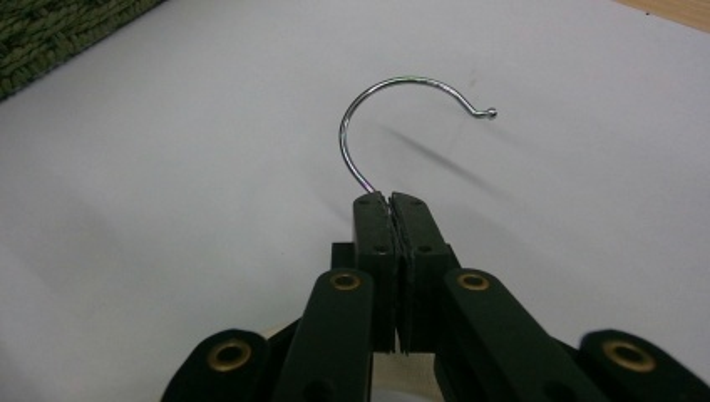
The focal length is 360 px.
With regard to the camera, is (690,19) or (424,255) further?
(690,19)

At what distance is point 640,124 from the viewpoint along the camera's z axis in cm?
15.4

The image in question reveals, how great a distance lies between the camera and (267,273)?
12.9 cm

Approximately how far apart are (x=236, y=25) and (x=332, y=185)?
114 mm

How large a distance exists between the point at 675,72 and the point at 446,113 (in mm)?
110

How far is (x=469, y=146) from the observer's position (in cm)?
15.2

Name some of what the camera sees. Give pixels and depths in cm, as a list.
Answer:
- chrome hook (344, 129): 15.5 cm

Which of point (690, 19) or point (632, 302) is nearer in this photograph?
point (632, 302)

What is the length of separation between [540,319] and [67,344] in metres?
0.16

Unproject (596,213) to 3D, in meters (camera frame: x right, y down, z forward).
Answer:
(0.091, 0.004, 0.135)

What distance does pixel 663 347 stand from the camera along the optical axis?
113 millimetres

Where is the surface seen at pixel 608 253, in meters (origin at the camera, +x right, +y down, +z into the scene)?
(0.090, 0.018, 0.128)

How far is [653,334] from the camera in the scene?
4.51 inches

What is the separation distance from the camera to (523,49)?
17.8 centimetres

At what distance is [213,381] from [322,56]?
0.16 metres

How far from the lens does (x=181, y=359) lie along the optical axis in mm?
116

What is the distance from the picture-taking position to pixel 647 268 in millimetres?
125

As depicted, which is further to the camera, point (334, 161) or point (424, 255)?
point (334, 161)
